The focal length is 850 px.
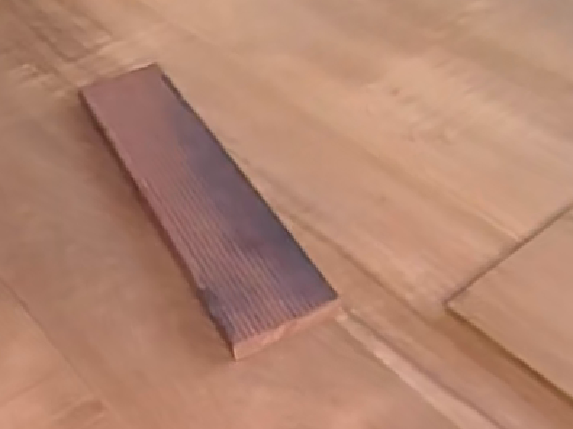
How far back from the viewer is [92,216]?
0.743 m

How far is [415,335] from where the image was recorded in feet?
2.057

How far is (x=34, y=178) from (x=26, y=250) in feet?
0.305

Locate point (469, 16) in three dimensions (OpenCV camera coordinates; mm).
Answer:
(200, -217, 926)

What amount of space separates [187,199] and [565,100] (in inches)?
14.66

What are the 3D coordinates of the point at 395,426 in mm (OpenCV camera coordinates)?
(74, 144, 572)

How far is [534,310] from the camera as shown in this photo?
61.6 centimetres

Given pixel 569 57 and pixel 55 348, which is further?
pixel 569 57

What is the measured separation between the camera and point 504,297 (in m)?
0.629

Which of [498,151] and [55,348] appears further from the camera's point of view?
[498,151]

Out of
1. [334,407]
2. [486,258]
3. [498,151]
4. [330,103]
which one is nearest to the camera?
[334,407]

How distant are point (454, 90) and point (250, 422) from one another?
42.0 cm

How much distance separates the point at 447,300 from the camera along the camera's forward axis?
637 millimetres

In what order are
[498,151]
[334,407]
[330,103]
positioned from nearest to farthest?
[334,407] < [498,151] < [330,103]

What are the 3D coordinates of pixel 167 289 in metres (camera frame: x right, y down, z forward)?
(-0.094, 0.059, 0.670)

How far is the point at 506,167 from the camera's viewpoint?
0.747 meters

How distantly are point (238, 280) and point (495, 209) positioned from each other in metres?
0.225

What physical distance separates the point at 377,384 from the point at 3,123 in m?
0.484

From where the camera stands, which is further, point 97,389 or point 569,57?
point 569,57

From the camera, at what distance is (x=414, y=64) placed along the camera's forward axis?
2.886ft

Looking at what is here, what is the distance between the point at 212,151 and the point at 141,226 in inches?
4.15

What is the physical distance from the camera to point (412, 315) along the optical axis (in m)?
0.639

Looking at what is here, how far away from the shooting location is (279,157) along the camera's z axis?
0.797 metres
